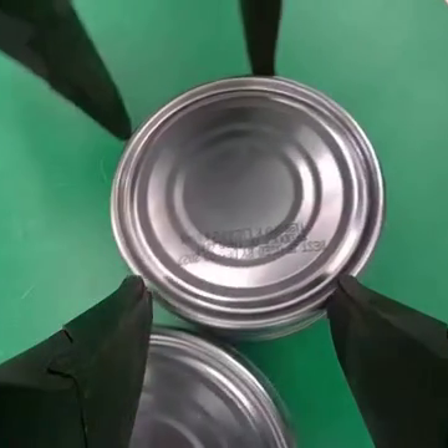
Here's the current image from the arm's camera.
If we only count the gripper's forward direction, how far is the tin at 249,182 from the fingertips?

1.5 cm

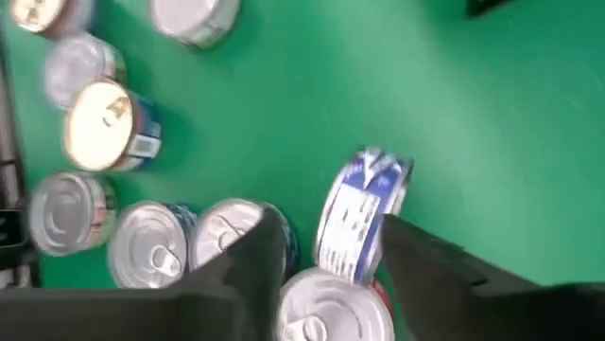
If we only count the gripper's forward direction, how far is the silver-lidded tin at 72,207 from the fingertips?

16.4 cm

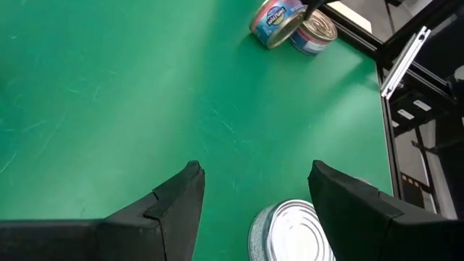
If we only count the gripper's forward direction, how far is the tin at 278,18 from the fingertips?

29.1 cm

